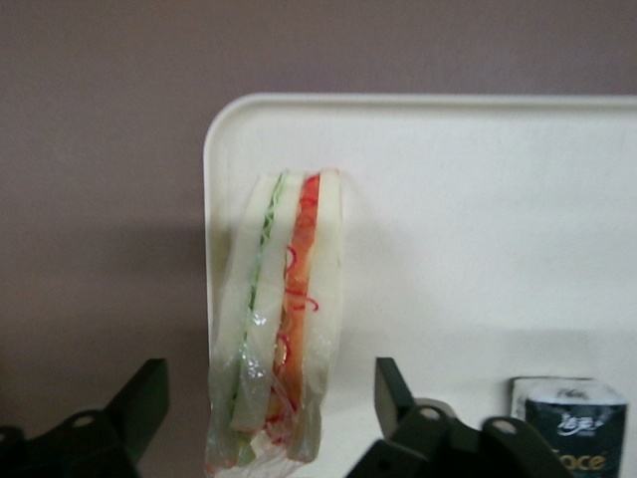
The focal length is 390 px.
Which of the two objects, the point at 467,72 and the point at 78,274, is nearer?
the point at 467,72

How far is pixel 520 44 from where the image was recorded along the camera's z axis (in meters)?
0.212

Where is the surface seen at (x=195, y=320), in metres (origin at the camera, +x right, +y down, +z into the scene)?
(-0.082, 0.049, 0.250)

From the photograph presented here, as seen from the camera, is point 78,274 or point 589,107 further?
point 78,274

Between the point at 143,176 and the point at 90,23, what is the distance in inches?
3.67

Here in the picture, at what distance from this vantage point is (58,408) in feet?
0.874

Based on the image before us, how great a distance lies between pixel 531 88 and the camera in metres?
0.215

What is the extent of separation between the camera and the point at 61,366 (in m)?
0.261

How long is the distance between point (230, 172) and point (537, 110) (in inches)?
7.09

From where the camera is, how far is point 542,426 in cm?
22.0

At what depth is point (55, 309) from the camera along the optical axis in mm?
255

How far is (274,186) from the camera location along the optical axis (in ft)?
0.735

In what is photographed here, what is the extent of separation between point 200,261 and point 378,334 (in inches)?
4.76

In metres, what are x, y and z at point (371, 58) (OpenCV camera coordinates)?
(0.029, -0.106, 0.218)

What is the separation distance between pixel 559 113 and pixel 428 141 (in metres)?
0.074

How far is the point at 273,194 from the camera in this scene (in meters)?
0.218

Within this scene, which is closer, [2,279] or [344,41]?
[344,41]

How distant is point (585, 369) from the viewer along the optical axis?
0.235 metres

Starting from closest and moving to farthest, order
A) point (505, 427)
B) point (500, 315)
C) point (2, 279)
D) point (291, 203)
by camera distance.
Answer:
point (505, 427) < point (291, 203) < point (500, 315) < point (2, 279)

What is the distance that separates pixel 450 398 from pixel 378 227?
0.119m

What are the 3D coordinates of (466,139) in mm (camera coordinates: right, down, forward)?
(83, -60, 220)

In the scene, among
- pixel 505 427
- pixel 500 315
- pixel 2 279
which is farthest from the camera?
pixel 2 279

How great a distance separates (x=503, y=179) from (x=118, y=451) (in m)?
0.220
